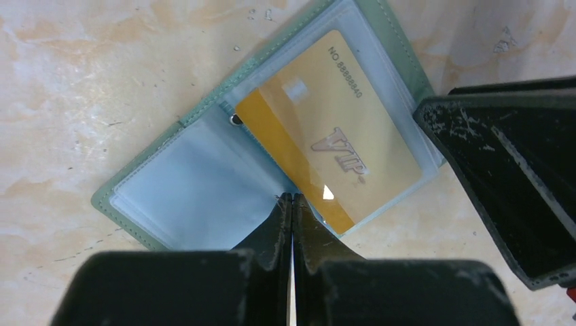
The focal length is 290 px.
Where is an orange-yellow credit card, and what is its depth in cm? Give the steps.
Pixel: (314, 115)
Endpoints: (285, 172), (380, 101)
Size in pixels = sqrt((380 - 285)**2 + (172 - 101)**2) = 119 px
Actual size ~ 5.6 cm
Depth = focal length * actual size / size in pixels = 290 * 5.6 / 119 = 13.6 cm
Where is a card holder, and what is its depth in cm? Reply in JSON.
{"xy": [191, 195], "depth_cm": 14.4}
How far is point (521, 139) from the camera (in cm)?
9.7
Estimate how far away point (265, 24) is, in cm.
12.3
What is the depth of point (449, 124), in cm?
12.0
